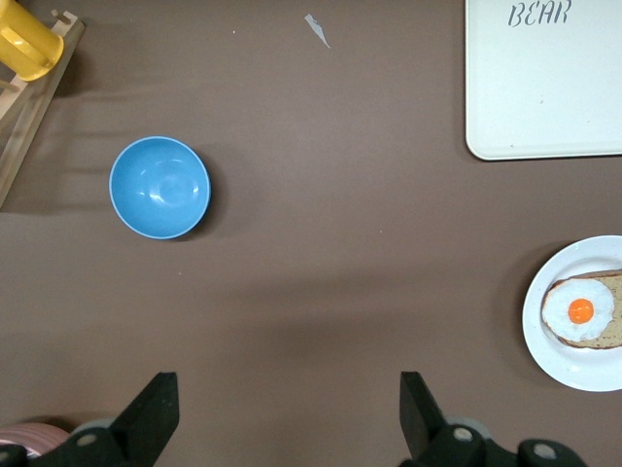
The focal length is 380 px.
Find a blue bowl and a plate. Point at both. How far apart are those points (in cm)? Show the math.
Blue bowl: pixel (160, 190), depth ≈ 53.6 cm
Plate: pixel (584, 369), depth ≈ 53.7 cm
Offset in the image plane ≈ 66.0 cm
Depth offset = 53.7 − 53.6 = 0.1 cm
Total distance = √(offset in the image plane² + depth offset²) = √(66.0² + 0.1²) = 66.0 cm
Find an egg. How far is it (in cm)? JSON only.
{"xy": [577, 310], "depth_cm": 52.9}
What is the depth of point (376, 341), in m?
0.561
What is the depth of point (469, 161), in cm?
52.9
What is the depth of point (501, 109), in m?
0.519
